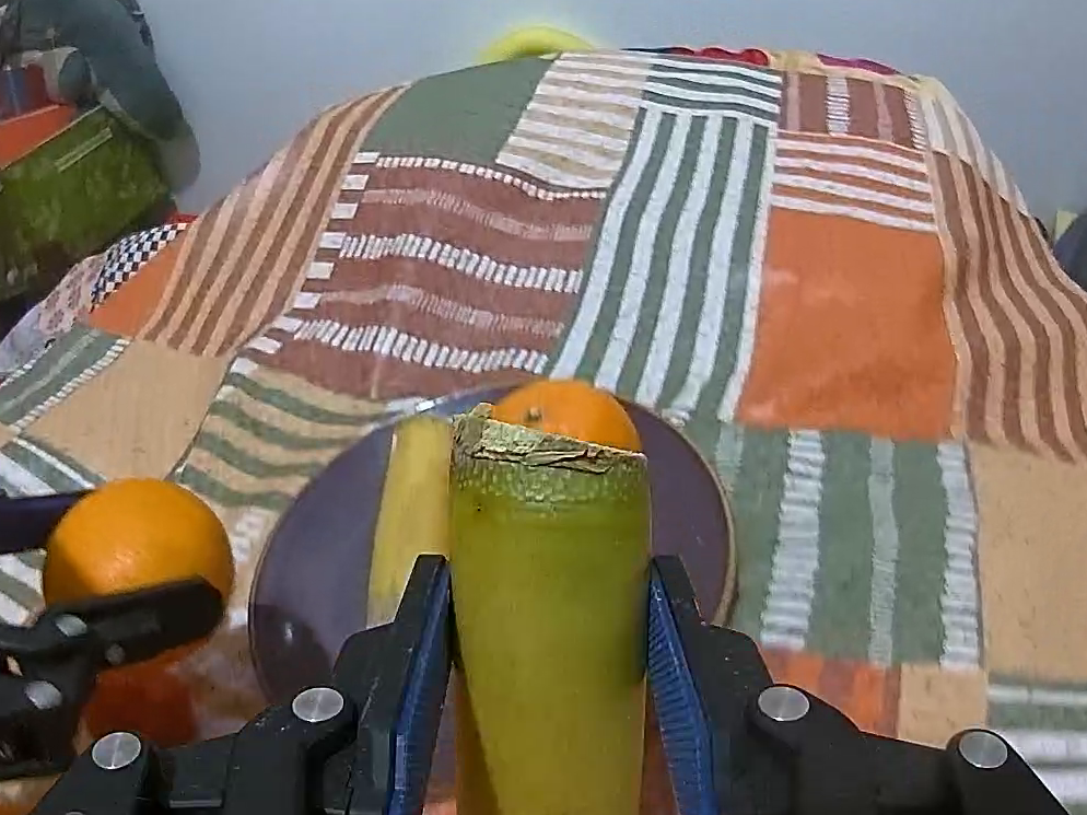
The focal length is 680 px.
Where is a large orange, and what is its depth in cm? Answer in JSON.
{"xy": [558, 406], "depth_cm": 24.7}
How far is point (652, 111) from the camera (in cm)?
48.1
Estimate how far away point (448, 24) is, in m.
1.12
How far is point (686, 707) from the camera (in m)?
0.08
